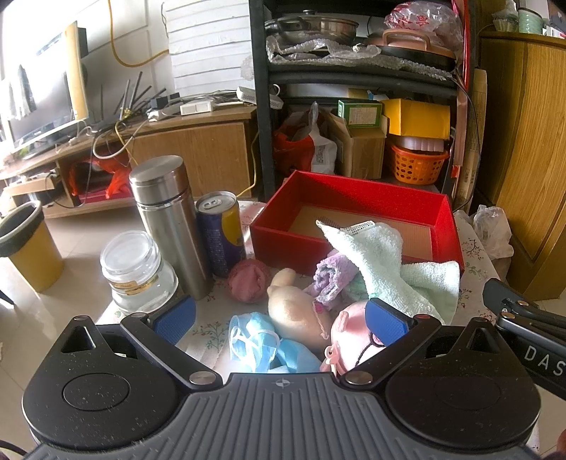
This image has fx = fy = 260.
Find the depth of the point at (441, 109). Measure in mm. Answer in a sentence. The distance between the lens and the point at (441, 109) is 615 mm.
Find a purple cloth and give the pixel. (331, 278)
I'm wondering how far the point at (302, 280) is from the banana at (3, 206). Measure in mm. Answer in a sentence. No banana in view, so I can't say.
